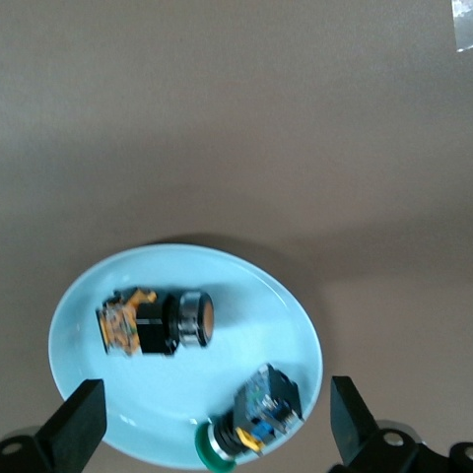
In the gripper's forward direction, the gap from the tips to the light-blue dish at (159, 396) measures 11.8 centimetres.
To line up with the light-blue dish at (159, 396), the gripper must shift left.
